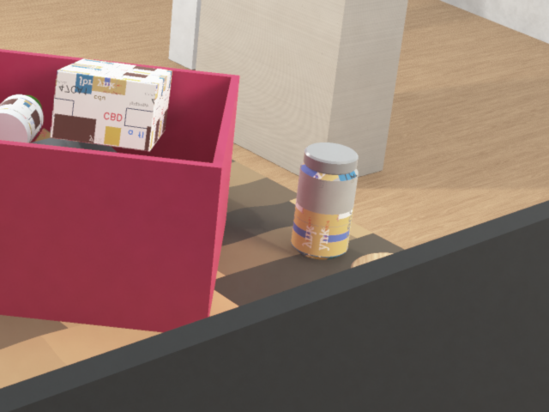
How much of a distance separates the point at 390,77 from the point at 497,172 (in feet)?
1.44

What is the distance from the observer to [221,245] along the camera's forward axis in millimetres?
1348

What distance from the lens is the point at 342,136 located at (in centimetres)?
318.2

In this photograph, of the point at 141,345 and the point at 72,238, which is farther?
the point at 72,238

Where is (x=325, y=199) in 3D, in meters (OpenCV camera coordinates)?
(0.053, -0.007, 1.308)

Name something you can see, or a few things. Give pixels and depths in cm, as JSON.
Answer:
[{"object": "jar", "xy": [325, 201], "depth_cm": 130.8}, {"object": "bottle", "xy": [20, 118], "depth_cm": 120.3}]

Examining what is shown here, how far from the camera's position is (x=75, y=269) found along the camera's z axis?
3.760 ft

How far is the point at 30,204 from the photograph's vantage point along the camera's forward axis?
1.12 m

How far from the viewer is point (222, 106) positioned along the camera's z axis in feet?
4.41

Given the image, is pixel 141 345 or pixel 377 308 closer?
pixel 141 345

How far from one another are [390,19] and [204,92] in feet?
6.14

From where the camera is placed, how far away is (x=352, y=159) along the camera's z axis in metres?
1.31

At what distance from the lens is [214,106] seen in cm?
134.5

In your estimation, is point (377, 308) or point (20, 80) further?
point (20, 80)

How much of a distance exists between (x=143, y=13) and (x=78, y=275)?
3.43 metres

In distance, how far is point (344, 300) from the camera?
2.562 feet

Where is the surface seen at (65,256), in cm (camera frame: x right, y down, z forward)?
(-18.8, 4.5, 114.1)

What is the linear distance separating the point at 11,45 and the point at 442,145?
140.9 cm
